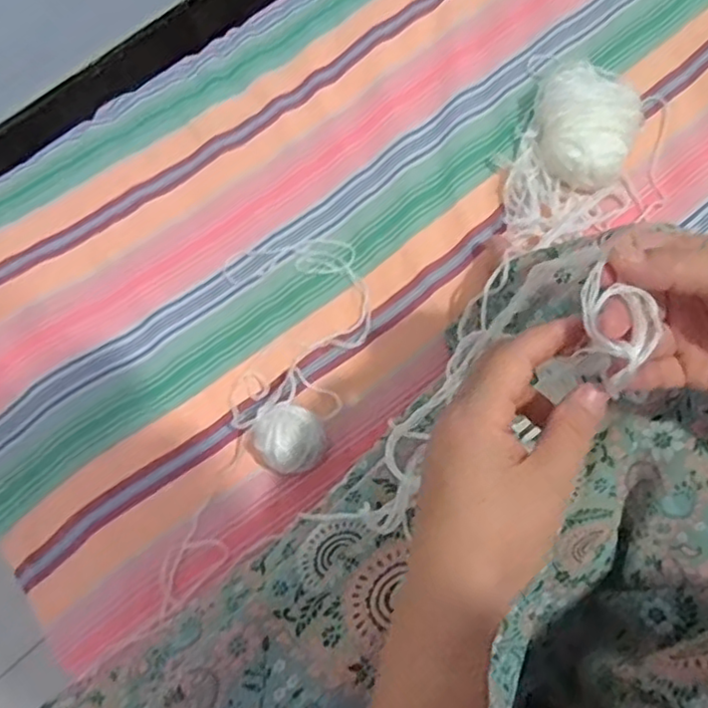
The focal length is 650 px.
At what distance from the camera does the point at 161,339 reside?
1.910 feet

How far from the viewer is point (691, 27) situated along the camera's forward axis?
0.68 meters

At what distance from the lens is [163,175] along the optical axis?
650 millimetres

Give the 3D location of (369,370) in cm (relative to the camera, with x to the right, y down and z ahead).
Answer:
(1.4, 1.4, 56.7)

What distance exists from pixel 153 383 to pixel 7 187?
10.94 inches

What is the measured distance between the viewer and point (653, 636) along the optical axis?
15.66 inches

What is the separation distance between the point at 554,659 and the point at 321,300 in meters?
0.33

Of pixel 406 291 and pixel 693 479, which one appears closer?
pixel 693 479

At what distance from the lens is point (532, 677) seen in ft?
1.50

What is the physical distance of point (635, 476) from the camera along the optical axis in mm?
395

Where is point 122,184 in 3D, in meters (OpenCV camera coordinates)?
(-0.228, -0.169, 0.648)

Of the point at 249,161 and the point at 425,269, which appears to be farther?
the point at 249,161

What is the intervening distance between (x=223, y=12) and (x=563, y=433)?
1306mm

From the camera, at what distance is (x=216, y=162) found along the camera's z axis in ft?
2.14

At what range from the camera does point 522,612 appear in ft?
1.32

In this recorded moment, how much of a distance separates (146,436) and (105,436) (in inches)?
1.29

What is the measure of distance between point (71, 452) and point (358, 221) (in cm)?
31.5

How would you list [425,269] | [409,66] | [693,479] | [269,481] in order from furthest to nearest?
[409,66] → [425,269] → [269,481] → [693,479]

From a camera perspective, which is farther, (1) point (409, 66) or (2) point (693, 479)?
(1) point (409, 66)

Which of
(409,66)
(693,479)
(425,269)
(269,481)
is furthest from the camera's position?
(409,66)

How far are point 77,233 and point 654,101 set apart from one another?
1.897ft

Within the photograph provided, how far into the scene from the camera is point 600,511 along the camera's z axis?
0.40 metres

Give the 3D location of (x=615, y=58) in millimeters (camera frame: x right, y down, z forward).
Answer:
(283, -320, 664)
